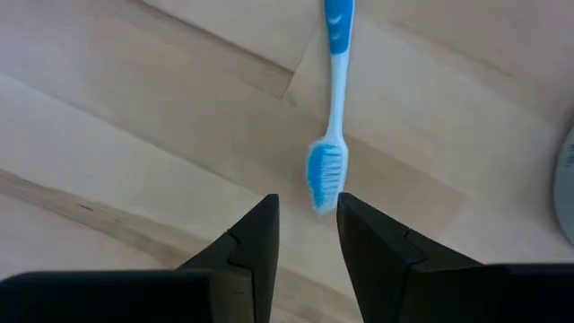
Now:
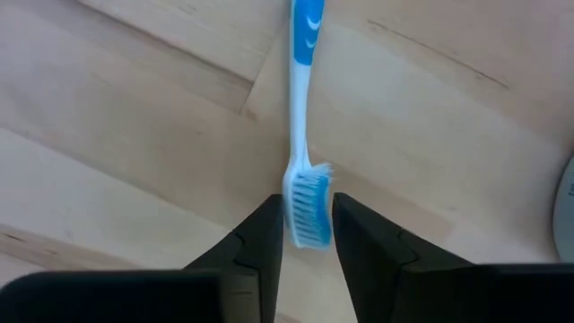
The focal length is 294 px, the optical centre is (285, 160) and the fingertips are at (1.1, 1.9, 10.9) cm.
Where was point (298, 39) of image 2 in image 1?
[332, 35]
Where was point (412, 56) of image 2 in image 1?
[429, 50]
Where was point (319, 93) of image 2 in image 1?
[351, 82]
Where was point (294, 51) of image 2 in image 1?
[330, 45]
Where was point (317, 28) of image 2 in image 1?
[348, 25]
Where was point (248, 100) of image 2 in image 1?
[289, 88]
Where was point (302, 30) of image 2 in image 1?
[336, 27]
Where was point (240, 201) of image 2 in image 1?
[277, 172]
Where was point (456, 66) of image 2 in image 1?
[467, 58]
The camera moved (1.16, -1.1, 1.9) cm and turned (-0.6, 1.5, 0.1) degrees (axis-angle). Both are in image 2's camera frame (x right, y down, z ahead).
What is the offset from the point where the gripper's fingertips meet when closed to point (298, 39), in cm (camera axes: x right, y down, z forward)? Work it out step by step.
Match in image 1: (332, 35)
Lens distortion: small
Without the rotation = (332, 35) rotated by (0.6, -1.5, -0.1) degrees = (324, 32)
Disparity in x = 324 - 298 = 26 px
Pixels from centre = 324 - 285 = 39 px
Depth = (focal length * move right - pixels from centre * move ahead) / disparity = (294 * 1.16 - 39 * 1.9) / 26 = (341.04 - 74.1) / 26 = 266.94 / 26 = 10.3 cm
Right of the camera = (x - centre x) * depth / focal length = (298 - 285) * 10.3 / 294 = 0.5 cm
Down from the camera = (y - centre y) * depth / focal length = (39 - 160) * 10.3 / 294 = -4.2 cm
From the fingertips = (right, down, depth) - fingertips = (0.5, -4.2, 10.3) - (1.1, 1.9, 10.9) = (-0.6, -6.1, -0.6) cm
Between the fingers? no
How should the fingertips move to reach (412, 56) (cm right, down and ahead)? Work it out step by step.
Match in image 1: (429, 50)
Lens distortion: small
Without the rotation = (429, 50) rotated by (0.6, -1.5, -0.1) degrees = (420, 48)
Disparity in x = 420 - 412 = 8 px, too small to triangulate
Estimated depth ~ 10.5 cm
Right of the camera = (x - centre x) * depth / focal length = (412 - 285) * 10.5 / 294 = 4.5 cm
Down from the camera = (y - centre y) * depth / focal length = (56 - 160) * 10.5 / 294 = -3.7 cm
From the fingertips = (right, down, depth) - fingertips = (4.5, -3.7, 10.5) - (1.1, 1.9, 10.9) = (3.4, -5.6, -0.4) cm
Between the fingers? no
